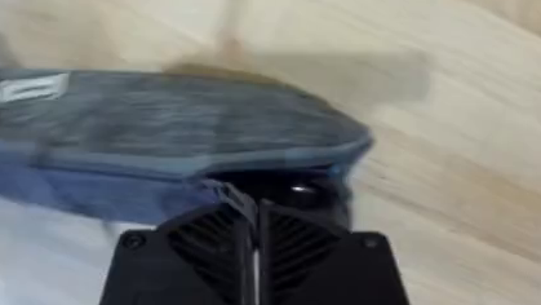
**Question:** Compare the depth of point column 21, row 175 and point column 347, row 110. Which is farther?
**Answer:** Point column 347, row 110

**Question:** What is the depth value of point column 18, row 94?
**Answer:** 23.3 cm

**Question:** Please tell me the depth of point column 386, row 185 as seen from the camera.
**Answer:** 32.0 cm

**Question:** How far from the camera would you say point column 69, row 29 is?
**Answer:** 28.5 cm

